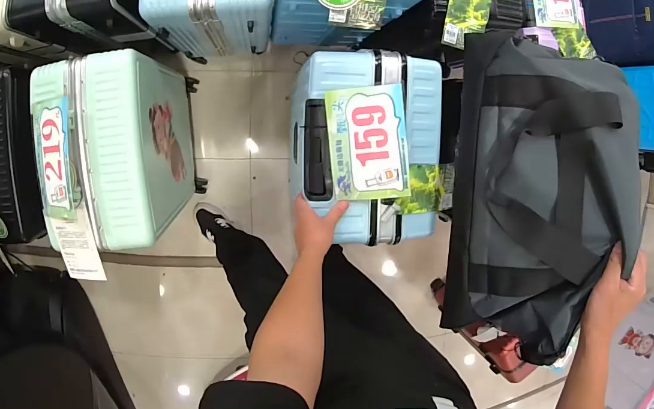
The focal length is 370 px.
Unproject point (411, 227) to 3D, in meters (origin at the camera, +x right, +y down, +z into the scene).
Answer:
(0.169, 0.048, 0.730)

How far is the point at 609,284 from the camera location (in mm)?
356

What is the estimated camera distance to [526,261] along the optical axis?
18.25 inches

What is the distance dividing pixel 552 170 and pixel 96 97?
30.15 inches

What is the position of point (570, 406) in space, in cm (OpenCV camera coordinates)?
(29.3, 27.5, 34.6)

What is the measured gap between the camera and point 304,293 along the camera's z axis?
1.709 feet

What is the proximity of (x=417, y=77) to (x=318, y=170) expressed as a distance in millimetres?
265

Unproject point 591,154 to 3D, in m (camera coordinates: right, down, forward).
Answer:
(0.345, -0.056, 0.391)

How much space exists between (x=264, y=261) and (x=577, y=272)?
82.9 centimetres

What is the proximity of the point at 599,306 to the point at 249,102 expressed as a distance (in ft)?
3.683

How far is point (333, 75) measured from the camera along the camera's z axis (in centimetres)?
64.4

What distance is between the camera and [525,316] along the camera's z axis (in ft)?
1.656

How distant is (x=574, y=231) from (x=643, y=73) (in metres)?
1.115

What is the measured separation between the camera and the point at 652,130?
96.4 centimetres

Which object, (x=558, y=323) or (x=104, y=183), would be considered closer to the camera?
(x=558, y=323)

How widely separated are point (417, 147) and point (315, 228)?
255 mm

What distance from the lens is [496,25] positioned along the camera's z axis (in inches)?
26.95

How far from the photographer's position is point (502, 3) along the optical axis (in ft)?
2.189

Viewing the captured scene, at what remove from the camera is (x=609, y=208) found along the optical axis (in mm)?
375
